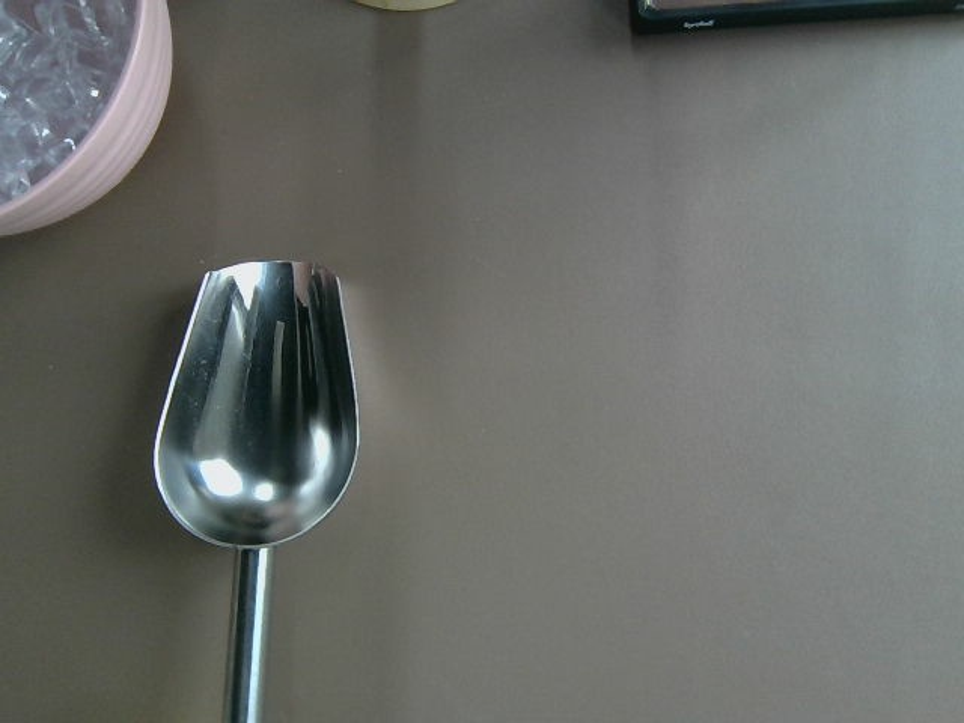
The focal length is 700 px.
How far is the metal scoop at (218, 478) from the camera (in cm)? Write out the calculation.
Physical size ≈ 8.9 cm
Edges: (153, 461), (331, 510)
Apparent size = √((331 - 153)² + (510 - 461)²) = 185 px
Distance = focal length · physical size / apparent size = 700 · 8.9 / 185 = 33.7 cm
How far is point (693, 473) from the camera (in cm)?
37.2
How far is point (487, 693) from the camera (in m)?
0.37
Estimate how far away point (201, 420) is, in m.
0.35
